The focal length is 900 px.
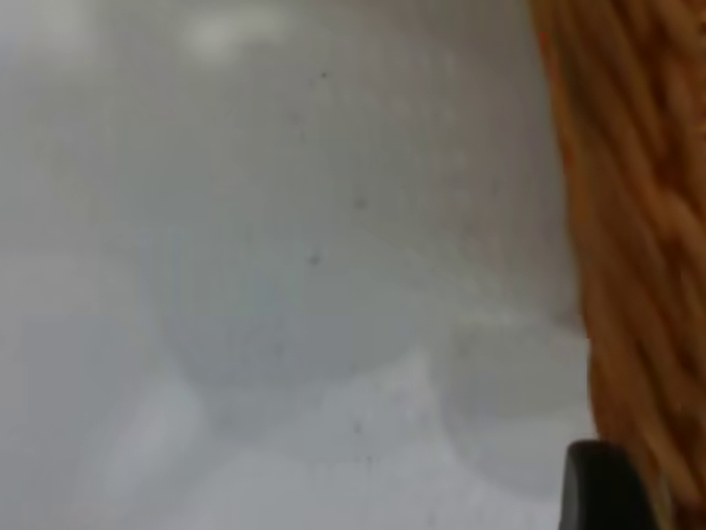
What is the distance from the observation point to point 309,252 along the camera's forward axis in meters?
0.20

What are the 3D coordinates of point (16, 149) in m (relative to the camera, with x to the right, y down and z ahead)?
(-0.064, -0.022, 0.180)

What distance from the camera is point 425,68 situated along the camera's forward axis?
0.630ft

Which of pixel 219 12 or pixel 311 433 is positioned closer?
pixel 219 12

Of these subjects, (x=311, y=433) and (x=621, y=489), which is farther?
(x=311, y=433)

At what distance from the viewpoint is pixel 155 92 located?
18.2 centimetres

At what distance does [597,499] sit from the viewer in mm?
107

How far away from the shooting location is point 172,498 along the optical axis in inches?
8.21

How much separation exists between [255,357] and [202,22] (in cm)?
7.2

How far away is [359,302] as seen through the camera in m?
0.20

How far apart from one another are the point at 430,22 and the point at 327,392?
85 mm

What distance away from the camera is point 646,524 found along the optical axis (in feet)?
0.33

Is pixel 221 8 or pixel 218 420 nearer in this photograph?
pixel 221 8

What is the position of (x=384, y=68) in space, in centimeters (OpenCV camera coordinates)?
(0.7, -4.1, 19.0)

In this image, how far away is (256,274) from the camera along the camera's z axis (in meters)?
0.20

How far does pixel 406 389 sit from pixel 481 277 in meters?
0.03

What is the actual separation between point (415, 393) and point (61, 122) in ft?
0.32

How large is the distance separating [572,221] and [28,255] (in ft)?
0.38

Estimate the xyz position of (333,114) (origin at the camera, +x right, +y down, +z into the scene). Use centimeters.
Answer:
(-0.4, -3.2, 19.0)

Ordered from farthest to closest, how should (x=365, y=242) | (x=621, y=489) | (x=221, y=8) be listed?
(x=365, y=242)
(x=221, y=8)
(x=621, y=489)

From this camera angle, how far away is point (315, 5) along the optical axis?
7.22 inches

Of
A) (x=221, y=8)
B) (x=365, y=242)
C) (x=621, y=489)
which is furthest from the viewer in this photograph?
(x=365, y=242)

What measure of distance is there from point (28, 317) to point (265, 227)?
0.05m
